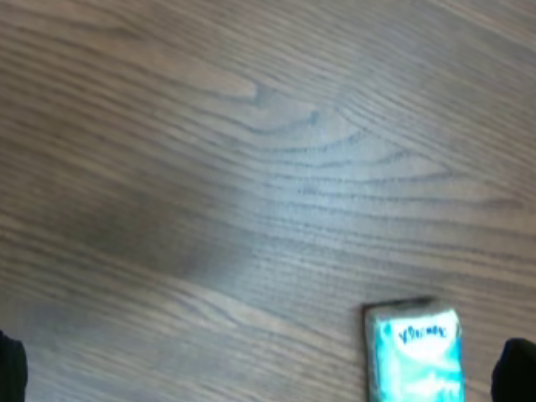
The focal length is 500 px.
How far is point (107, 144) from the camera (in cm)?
28.3
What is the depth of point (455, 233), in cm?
31.5
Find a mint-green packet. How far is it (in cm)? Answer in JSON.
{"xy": [412, 328], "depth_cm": 28.5}
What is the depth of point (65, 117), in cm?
27.9
